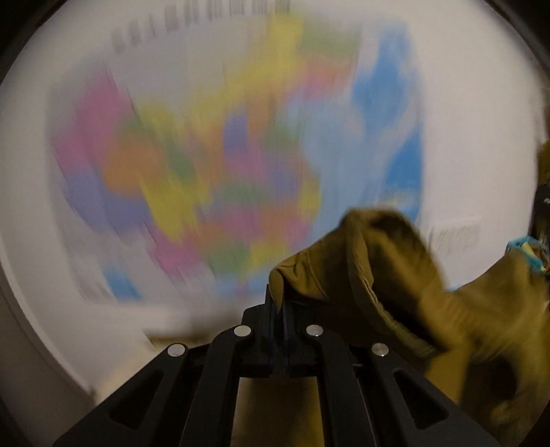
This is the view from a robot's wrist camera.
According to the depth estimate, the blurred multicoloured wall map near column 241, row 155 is 29.2 cm from the camera.
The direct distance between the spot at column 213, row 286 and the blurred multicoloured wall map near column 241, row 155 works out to 23.8 cm.
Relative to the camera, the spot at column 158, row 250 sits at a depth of 33.9 cm.
